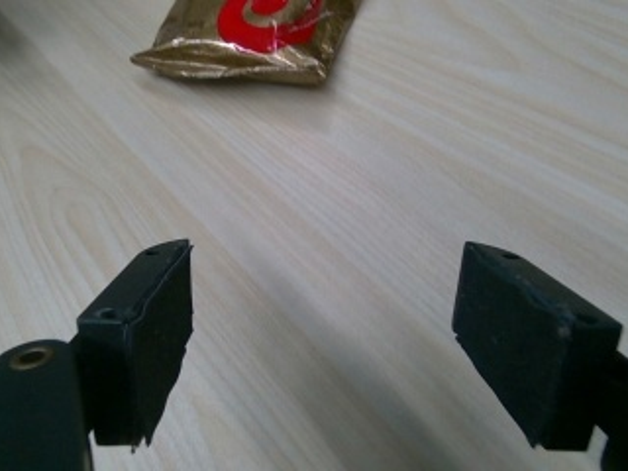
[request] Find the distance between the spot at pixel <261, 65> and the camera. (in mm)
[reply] Roughly 175 millimeters.
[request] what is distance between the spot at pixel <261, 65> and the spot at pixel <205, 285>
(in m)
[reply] Roughly 0.094 meters.
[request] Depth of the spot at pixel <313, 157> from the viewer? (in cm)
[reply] Roughly 16.6 centimeters.
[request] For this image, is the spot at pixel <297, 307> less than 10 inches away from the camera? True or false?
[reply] True.
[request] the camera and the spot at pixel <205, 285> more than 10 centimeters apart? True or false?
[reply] True.
